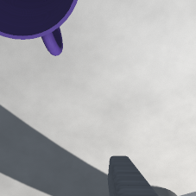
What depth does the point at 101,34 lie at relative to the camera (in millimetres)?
395

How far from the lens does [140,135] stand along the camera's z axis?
0.473 metres

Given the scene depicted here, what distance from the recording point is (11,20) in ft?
0.964

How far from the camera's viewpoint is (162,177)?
20.24 inches

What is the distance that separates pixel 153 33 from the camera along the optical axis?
0.401m

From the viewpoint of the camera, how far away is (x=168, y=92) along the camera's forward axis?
44.3 centimetres

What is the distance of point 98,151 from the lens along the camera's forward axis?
48.1 centimetres
